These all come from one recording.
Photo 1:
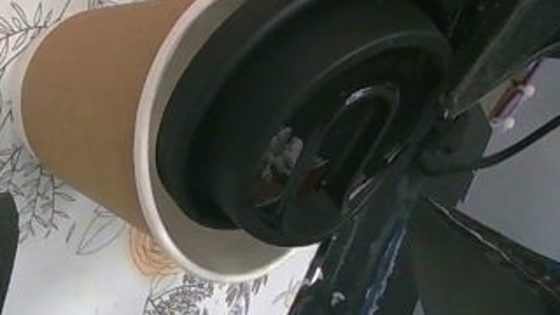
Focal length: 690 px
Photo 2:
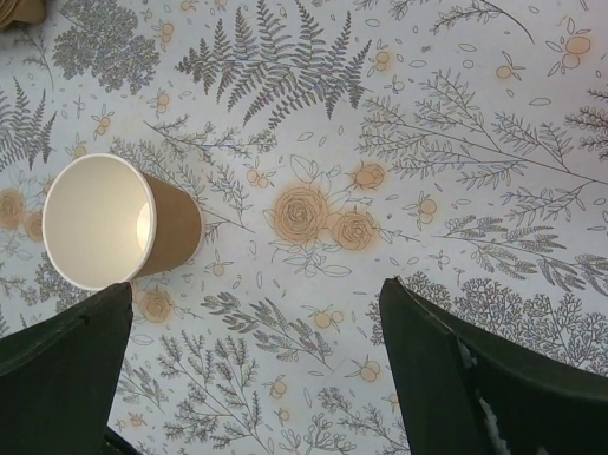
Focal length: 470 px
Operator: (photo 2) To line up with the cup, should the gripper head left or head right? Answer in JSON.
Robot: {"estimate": "left"}
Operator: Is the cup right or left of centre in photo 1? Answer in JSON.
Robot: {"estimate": "left"}
